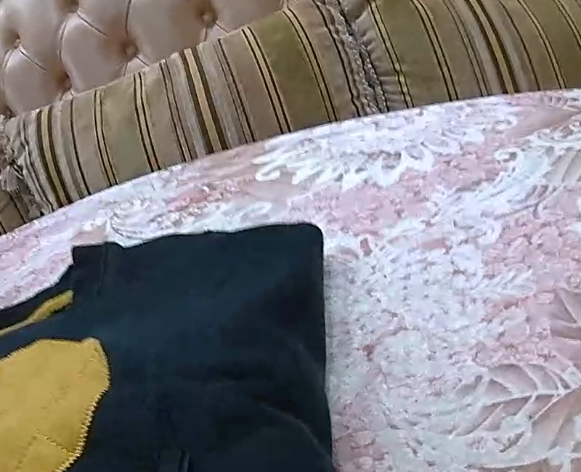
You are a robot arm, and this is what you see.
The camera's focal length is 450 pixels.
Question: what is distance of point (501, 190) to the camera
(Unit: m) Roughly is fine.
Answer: 0.23 meters.

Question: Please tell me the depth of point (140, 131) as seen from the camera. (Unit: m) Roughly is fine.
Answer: 0.57 meters.

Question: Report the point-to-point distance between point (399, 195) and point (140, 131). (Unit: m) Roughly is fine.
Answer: 0.42 meters.

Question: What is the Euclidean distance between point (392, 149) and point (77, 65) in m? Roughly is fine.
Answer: 0.62 meters.

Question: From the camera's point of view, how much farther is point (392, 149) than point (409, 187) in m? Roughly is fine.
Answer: 0.04 meters.

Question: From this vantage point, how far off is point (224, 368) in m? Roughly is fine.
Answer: 0.13 meters.

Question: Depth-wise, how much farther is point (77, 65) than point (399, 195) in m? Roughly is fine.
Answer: 0.43 meters.

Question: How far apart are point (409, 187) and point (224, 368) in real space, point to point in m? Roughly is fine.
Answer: 0.17 meters.

